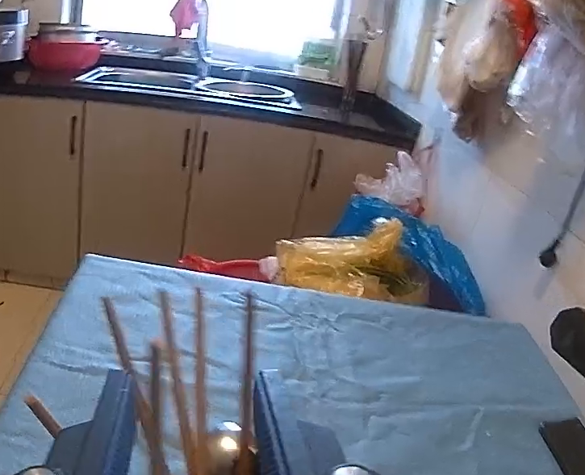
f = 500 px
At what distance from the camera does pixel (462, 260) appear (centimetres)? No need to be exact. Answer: 111
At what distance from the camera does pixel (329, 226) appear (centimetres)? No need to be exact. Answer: 172
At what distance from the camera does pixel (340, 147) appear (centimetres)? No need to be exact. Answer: 161
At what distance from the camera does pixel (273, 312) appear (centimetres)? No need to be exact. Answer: 65
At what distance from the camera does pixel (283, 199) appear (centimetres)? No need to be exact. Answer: 166
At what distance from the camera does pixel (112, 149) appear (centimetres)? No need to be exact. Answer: 153
